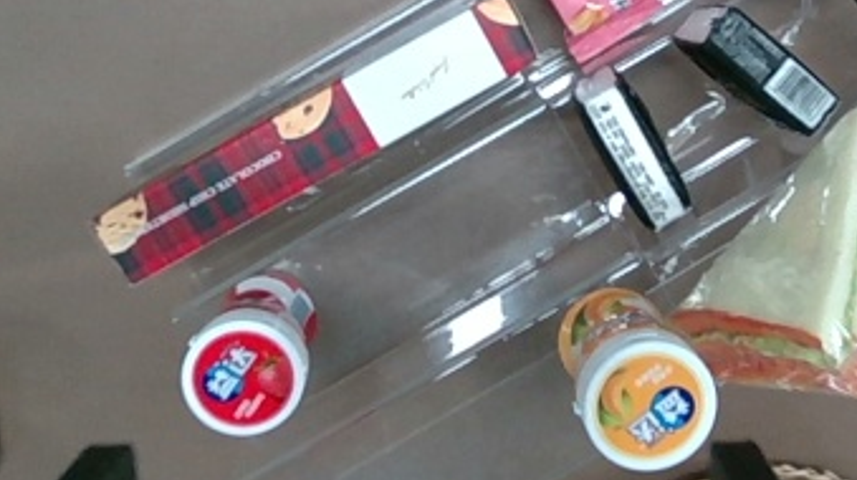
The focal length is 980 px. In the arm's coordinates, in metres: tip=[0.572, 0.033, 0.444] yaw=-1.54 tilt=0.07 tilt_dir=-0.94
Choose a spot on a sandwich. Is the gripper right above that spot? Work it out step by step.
Sandwich: pixel (812, 299)
Spot straight below the gripper: (442, 141)
Error right in the image ≈ 0.145 m
Error up in the image ≈ -0.041 m
Image right, in the arm's axes = (cos(yaw), sin(yaw)) = (cos(-1.54), sin(-1.54)) = (0.031, -1.000)
Image up, in the arm's axes = (-sin(yaw), cos(yaw)) = (1.000, 0.031)
Move = error right × image right + error up × image up = 0.145 × (0.031, -1.000) + (-0.041) × (1.000, 0.031) = (-0.037, -0.146) m
Target = tip + move = (0.572, 0.033) + (-0.037, -0.146) = (0.535, -0.113) m
Distance to move = √((-0.037)² + (-0.146)²) = 0.151 m
Lined up (within 0.02 m)? 0.151 ≥ 0.02, so no
